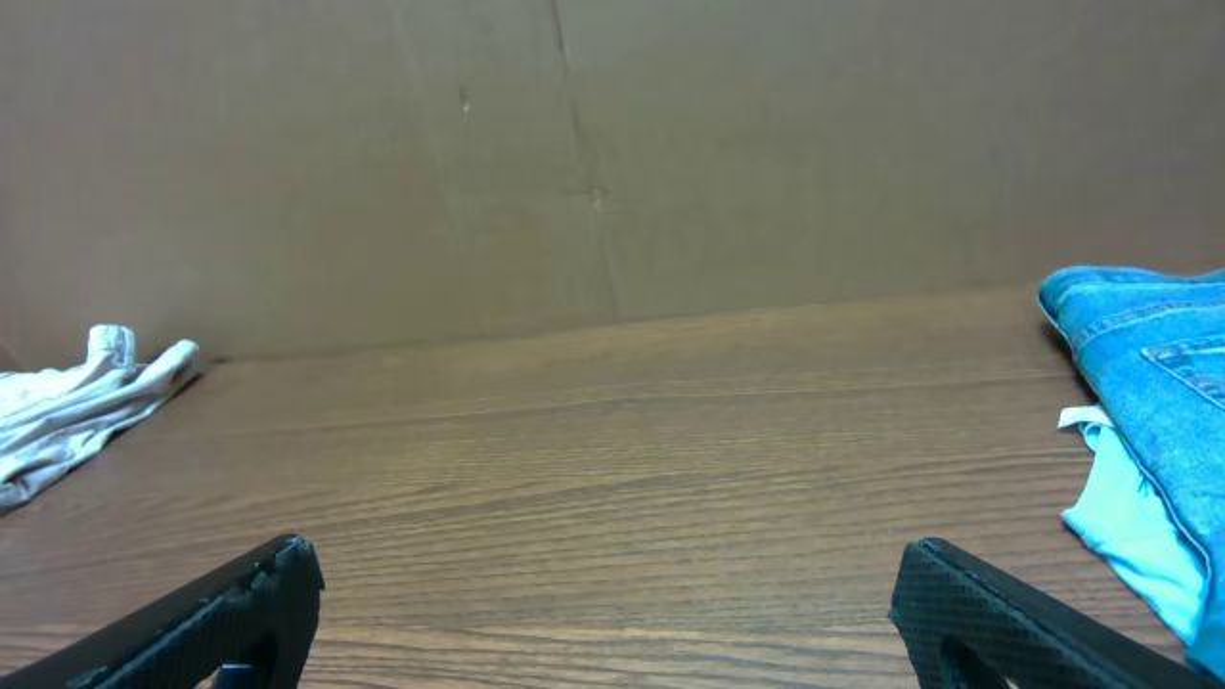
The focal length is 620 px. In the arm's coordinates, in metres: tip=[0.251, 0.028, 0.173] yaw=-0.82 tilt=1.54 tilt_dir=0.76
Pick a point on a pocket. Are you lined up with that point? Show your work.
Pocket: pixel (1193, 356)
Going straight down, the gripper lands: below the picture
Error right in the picture ≈ 0.322 m
Error up in the picture ≈ 0.255 m
Picture right, in the arm's axes = (cos(yaw), sin(yaw)) = (cos(-0.82), sin(-0.82)) = (0.682, -0.731)
Picture up, in the arm's axes = (-sin(yaw), cos(yaw)) = (0.731, 0.682)
Move = error right × picture right + error up × picture up = 0.322 × (0.682, -0.731) + 0.255 × (0.731, 0.682) = (0.406, -0.061) m
Goal = tip + move = (0.251, 0.028) + (0.406, -0.061) = (0.657, -0.033) m
Length of the move = √(0.406² + (-0.061)²) = 0.411 m
Lined up (within 0.02 m)? 0.411 ≥ 0.02, so no
